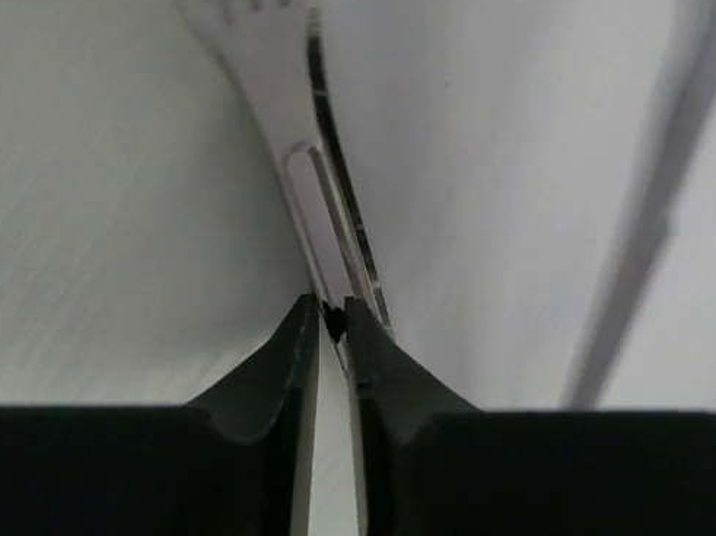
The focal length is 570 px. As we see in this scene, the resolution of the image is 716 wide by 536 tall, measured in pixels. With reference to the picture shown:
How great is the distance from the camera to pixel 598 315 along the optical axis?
0.663ft

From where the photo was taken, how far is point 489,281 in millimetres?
174

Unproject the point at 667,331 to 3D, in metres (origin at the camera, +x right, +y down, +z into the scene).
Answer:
(0.120, 0.024, 0.223)

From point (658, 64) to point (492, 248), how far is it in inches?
3.16

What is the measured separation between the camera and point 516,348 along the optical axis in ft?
0.62

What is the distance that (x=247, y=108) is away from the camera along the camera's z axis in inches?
4.88

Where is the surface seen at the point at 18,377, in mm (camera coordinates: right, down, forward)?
(-74, 24, 122)

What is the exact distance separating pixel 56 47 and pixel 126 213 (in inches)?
1.40

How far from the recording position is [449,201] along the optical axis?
0.16 metres

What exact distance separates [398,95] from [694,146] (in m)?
0.12

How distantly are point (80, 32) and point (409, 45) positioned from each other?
7.4cm

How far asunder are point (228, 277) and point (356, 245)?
0.110 ft

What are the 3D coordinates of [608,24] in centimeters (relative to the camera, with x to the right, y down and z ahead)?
(7.3, -7.2, 16.4)

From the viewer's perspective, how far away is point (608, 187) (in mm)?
184

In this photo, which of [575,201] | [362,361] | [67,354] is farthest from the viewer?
[575,201]

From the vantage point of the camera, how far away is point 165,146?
120 mm

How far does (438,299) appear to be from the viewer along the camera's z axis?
16.7cm

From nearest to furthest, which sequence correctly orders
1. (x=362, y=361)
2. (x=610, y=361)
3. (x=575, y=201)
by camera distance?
(x=362, y=361) → (x=575, y=201) → (x=610, y=361)

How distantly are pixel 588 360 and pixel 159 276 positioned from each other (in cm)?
15.3

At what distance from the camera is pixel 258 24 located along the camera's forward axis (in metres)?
0.12

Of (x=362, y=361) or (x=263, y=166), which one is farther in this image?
(x=263, y=166)

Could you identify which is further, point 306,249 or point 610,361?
point 610,361

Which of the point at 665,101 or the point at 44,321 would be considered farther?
the point at 665,101
